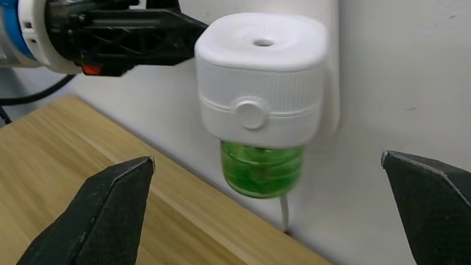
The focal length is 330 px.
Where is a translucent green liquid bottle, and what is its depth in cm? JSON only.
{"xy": [264, 168], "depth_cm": 16.0}
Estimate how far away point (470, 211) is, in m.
0.066
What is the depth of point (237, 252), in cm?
36.1
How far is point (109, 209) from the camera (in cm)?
7.1
